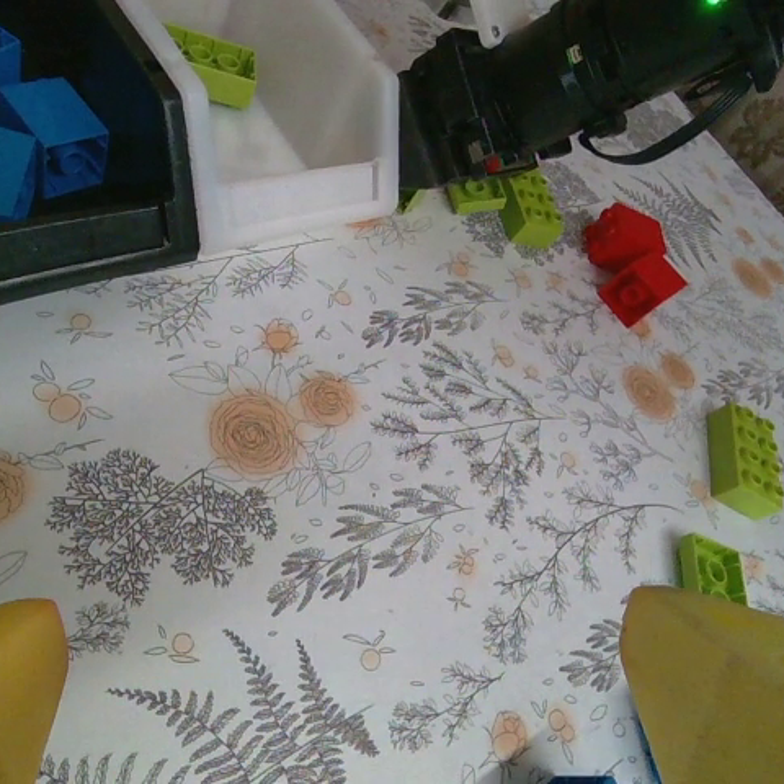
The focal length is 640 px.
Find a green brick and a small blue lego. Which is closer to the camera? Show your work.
Green brick: at (743, 453), depth ≈ 36.8 cm
Small blue lego: at (48, 110), depth ≈ 28.0 cm
Compare the depths: 28.0 < 36.8
Answer: small blue lego
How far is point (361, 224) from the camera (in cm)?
37.3
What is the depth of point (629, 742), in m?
0.27
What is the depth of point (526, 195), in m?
0.42
